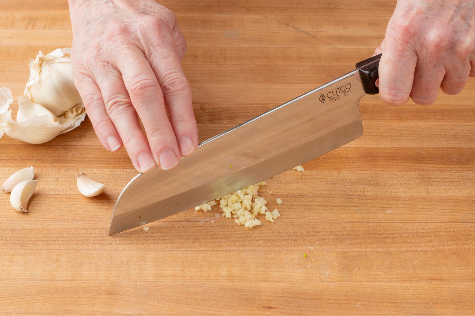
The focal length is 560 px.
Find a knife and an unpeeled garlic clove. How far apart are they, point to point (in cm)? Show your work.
Knife: pixel (251, 151), depth ≈ 36.4 cm
Unpeeled garlic clove: pixel (22, 194), depth ≈ 36.6 cm
Gap across the image ≈ 15.3 cm
Depth gap = 36.6 - 36.4 = 0.2 cm
Straight-line distance = sqrt(gap across the image^2 + depth gap^2) = sqrt(15.3^2 + 0.2^2) = 15.3 cm
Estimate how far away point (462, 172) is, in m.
0.393
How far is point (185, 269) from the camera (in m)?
0.346
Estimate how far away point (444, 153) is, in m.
0.403
